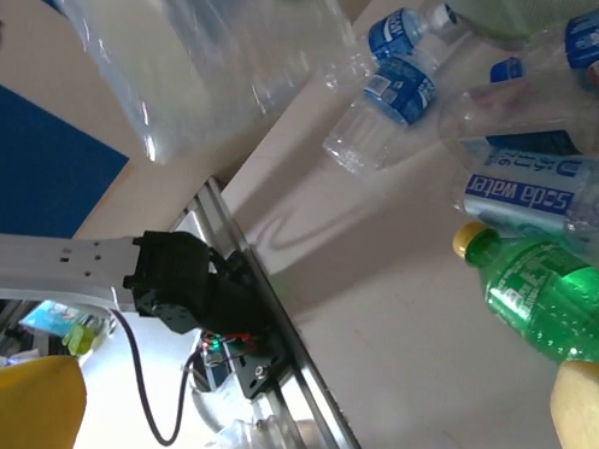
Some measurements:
Operator: After a horizontal flip of the picture, which one should I tell a viewer is the rightmost, the yellow cap located at <471, 229> or the green bottle located at <562, 305>?
a: the yellow cap b: the green bottle
Robot: a
Operator: If the gripper closed right now aiming at the yellow cap located at <471, 229>, on which side of the yellow cap located at <471, 229>, from the camera's view, would the gripper close, left or right?
a: right b: left
Robot: b
Operator: Would a small rightward step of the gripper, as seen by the wrist camera, shrink its side-to-side gap to the green bottle located at <562, 305>?
a: yes b: no
Robot: a
